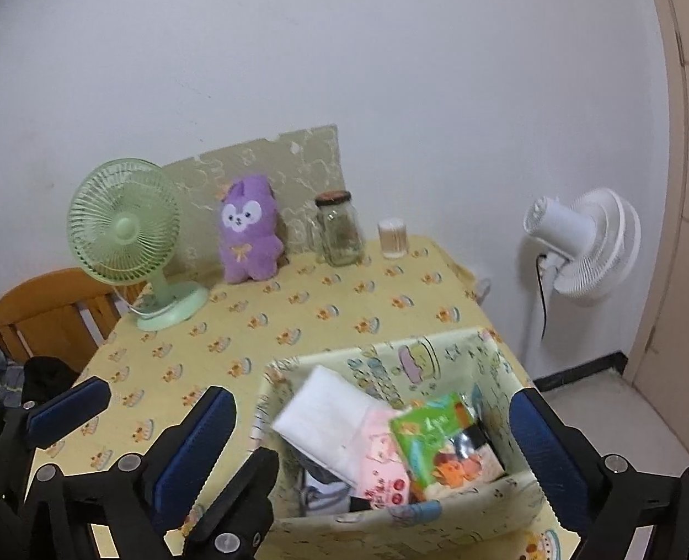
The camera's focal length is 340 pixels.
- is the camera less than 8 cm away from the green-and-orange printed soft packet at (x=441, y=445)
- no
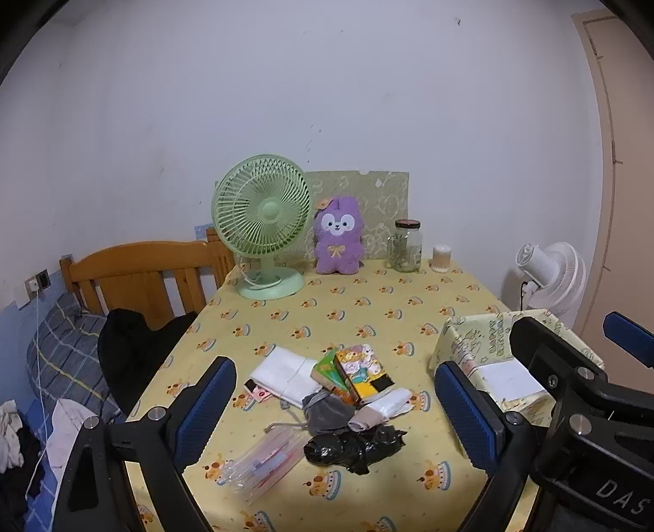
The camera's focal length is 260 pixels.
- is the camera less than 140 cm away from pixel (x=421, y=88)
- yes
